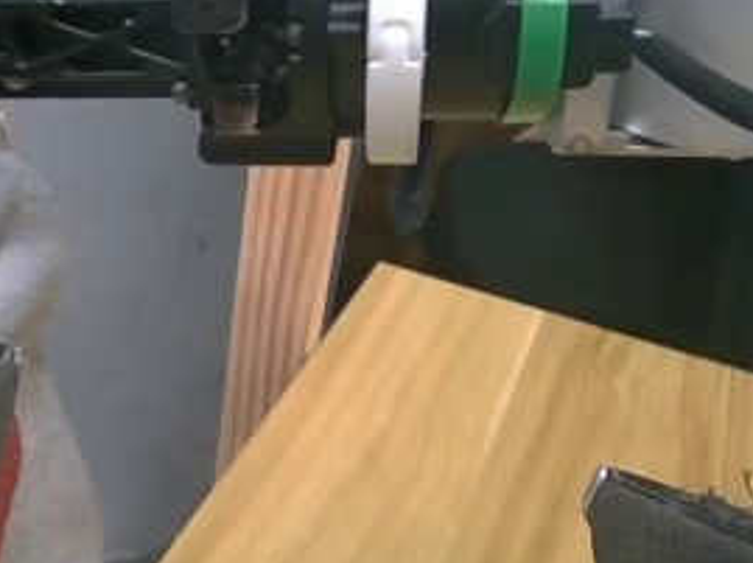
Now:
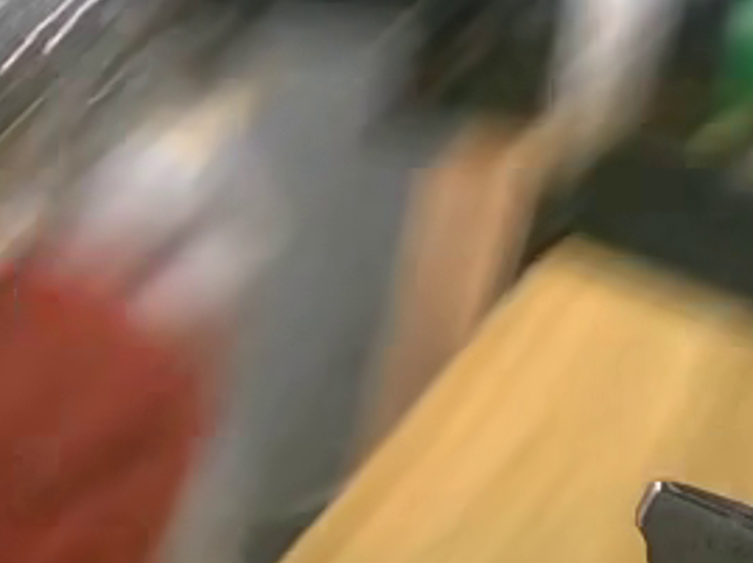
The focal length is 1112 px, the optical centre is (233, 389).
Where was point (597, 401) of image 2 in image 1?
[436, 404]
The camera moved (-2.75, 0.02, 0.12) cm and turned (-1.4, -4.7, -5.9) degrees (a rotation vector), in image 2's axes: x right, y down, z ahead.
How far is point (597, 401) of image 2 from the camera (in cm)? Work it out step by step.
Match in image 1: (436, 404)
Lens distortion: small
Without the rotation = (436, 404) rotated by (1.4, 4.7, 5.9) degrees = (530, 403)
Parallax in x = 530 - 597 = -67 px
Pixels from centre = 530 - 233 = 297 px
Depth = (focal length * move right - pixels from centre * move ahead) / parallax = (1112 * (-2.75) - 297 * 0.12) / (-67) = (-3058 - 35.64) / (-67) = -3093.64 / (-67) = 46.2 cm
